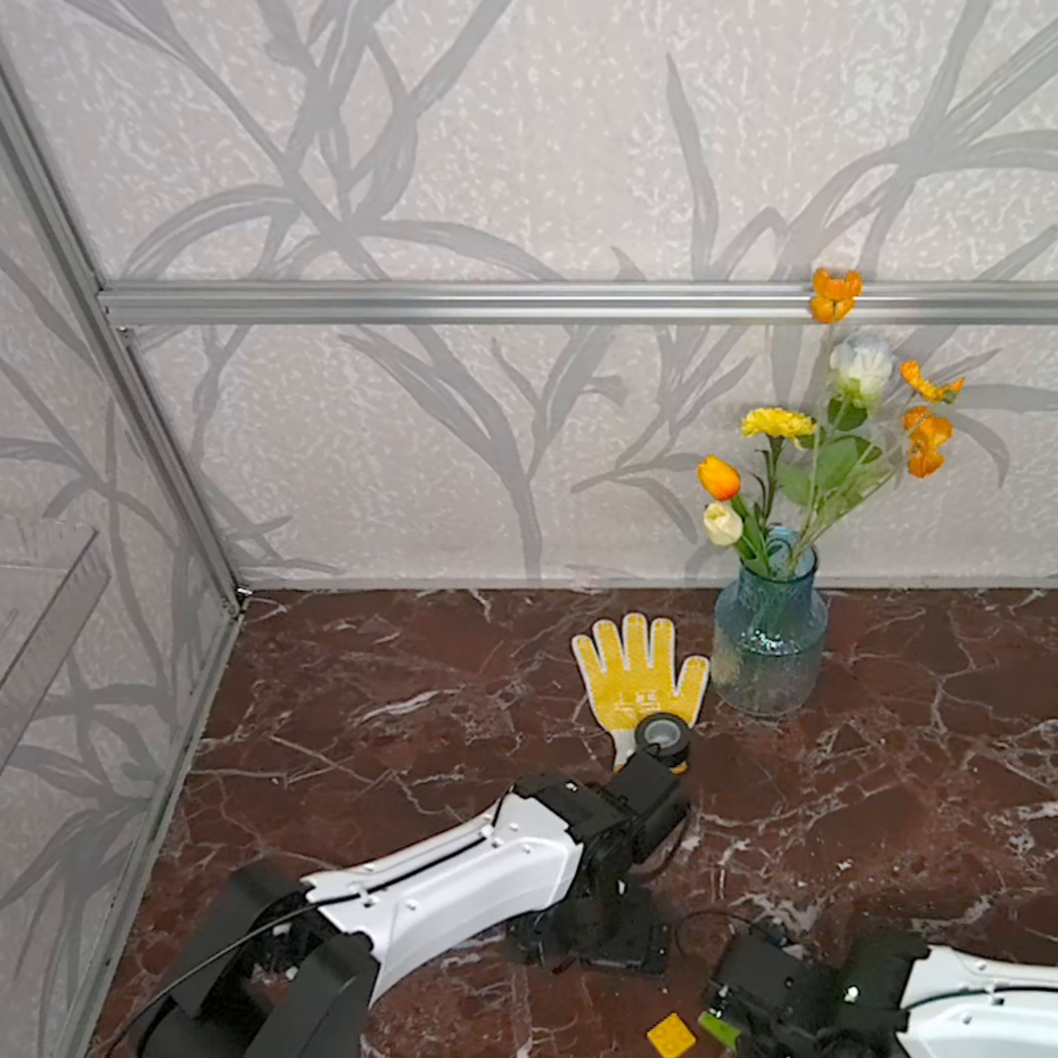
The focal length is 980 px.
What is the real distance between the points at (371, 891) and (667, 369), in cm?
71.2
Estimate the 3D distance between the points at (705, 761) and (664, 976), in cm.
32.6
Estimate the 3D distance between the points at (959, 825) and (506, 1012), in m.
0.496
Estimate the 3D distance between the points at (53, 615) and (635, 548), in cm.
67.4
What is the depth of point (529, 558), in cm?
125.3
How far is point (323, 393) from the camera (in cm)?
106.0
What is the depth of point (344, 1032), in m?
0.468
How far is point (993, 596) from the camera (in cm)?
123.5
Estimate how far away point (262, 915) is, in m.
0.474
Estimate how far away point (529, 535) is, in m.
1.218
